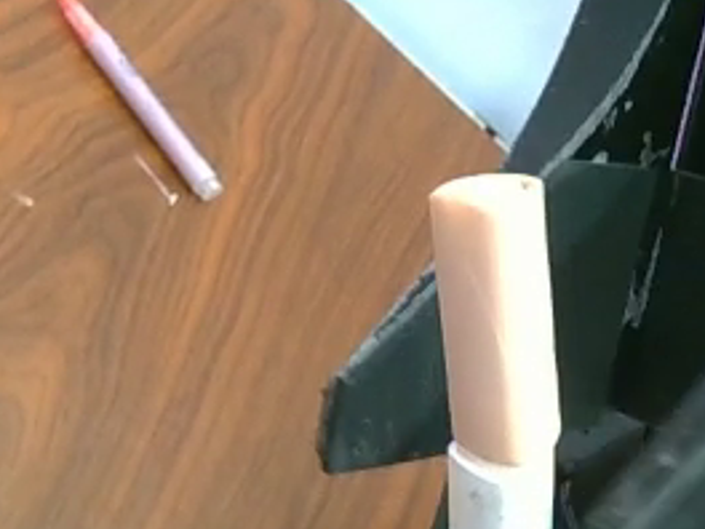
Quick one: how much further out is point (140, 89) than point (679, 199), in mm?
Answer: 287 millimeters
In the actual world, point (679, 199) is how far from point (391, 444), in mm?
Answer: 77 millimeters
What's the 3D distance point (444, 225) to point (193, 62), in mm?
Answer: 436 millimeters
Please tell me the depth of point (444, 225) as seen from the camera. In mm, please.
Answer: 108 millimeters
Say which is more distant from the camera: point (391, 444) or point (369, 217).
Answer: point (369, 217)
